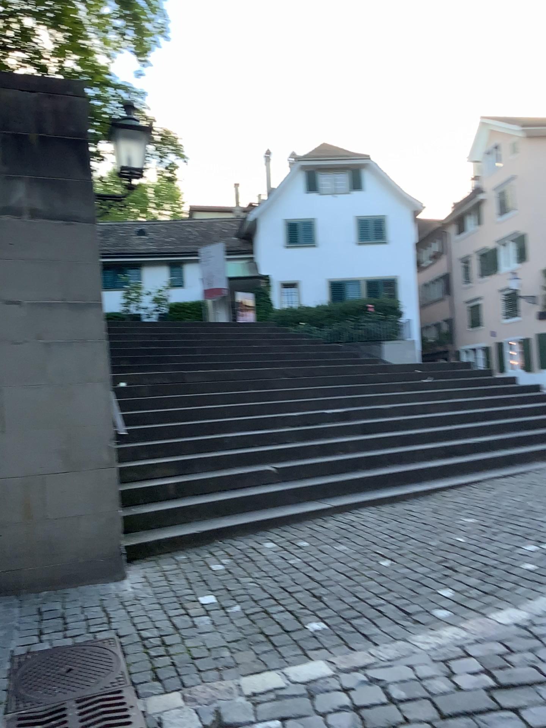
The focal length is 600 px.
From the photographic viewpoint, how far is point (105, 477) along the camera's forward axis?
4.13 metres

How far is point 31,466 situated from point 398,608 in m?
2.47

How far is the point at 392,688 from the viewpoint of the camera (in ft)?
8.34

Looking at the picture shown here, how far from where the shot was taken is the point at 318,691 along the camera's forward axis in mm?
2574

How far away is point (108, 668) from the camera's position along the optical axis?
2826 millimetres

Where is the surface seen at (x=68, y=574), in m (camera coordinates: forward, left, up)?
(3.96, 1.34, -1.43)

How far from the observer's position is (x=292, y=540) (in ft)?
15.0

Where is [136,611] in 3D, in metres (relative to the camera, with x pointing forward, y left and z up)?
(3.48, 0.78, -1.47)

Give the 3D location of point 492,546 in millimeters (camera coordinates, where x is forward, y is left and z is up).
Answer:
(4176, -1521, -1313)

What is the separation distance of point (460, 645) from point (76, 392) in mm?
2794

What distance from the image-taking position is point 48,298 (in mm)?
4117

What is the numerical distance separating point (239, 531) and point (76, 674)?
2.11m

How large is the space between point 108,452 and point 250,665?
1.85 m

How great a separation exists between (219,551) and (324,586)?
0.98 meters

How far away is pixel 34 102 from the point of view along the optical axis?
13.7 feet

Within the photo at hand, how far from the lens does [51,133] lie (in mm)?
4219

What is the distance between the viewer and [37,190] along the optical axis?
13.6ft
